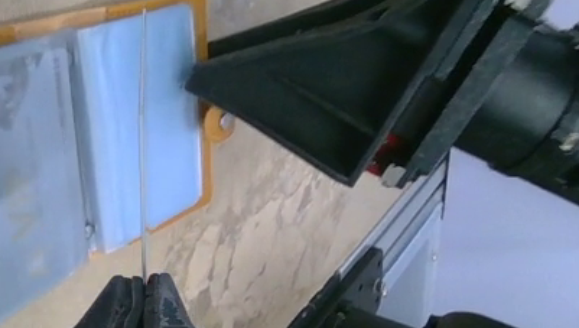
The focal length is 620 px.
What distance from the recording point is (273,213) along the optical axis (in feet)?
1.332

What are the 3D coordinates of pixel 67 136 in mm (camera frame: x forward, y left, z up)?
(218, 81, 10)

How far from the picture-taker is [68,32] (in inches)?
8.40

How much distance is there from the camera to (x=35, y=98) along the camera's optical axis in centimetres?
20.0

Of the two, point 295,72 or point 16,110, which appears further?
point 295,72

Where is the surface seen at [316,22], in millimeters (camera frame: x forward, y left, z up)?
(278, -11, 61)

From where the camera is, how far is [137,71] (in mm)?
245

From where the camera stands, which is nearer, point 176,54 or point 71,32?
point 71,32

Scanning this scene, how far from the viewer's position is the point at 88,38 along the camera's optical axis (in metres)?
0.219

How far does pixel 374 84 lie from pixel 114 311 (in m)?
0.163

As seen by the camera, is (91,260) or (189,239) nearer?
(91,260)

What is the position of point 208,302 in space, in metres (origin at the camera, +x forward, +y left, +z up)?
(0.356, 0.047, -0.080)

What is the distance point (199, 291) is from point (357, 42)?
17.2 cm

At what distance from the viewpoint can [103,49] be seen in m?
0.225

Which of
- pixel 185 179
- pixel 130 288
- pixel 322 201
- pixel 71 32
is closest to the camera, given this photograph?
pixel 130 288

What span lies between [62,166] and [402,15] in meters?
0.134

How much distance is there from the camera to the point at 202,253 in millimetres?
338

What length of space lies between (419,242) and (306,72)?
49.3 centimetres

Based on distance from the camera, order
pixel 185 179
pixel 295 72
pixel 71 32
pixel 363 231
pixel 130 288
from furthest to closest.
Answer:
pixel 363 231
pixel 185 179
pixel 295 72
pixel 71 32
pixel 130 288

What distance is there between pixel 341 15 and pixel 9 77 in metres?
0.145

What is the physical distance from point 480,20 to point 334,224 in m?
0.291

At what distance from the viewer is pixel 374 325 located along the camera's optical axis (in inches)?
19.44

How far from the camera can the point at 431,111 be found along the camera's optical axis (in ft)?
0.821
